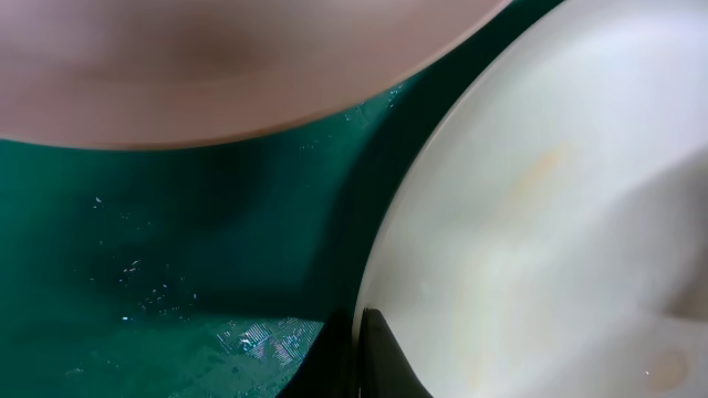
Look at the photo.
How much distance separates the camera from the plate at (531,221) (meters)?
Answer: ~0.10 m
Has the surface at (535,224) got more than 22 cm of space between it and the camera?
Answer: No
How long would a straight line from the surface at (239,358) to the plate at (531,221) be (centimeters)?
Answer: ~9 cm
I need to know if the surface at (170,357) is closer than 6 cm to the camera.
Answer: No
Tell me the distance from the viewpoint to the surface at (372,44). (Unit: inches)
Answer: ~3 in
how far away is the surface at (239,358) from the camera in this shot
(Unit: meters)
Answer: ~0.10 m
